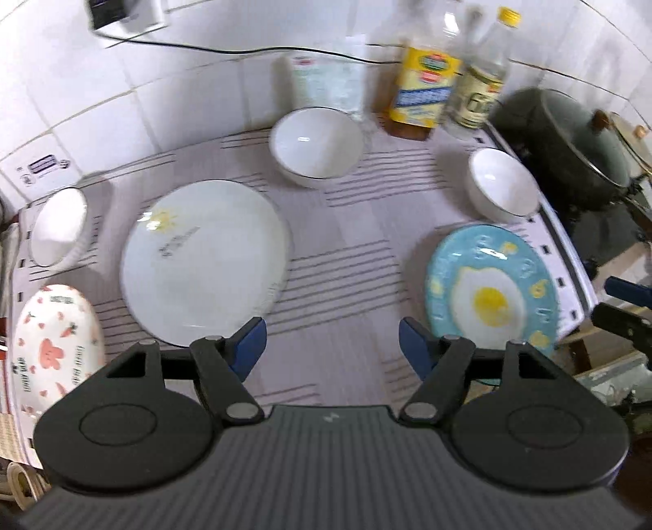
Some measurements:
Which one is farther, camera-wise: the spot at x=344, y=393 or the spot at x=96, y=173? The spot at x=96, y=173.
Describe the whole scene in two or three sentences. A black two-fingered gripper is held over a kitchen counter covered with a pale striped cloth. Several plates and white bowls are spread out on the cloth, with two bottles standing near a white tiled wall. A dark pot with a lid sits on a stove to the right.
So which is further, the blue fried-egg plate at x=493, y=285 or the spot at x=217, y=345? The blue fried-egg plate at x=493, y=285.
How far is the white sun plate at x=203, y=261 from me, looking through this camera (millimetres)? 346 mm.
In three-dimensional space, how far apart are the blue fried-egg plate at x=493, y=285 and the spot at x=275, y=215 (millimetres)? 287 mm.
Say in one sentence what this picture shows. The picture shows a black gripper above a kitchen counter set with plates, bowls and bottles.
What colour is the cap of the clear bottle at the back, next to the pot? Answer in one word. Yellow
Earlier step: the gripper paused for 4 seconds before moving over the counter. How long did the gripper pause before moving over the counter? It paused for 4 seconds.
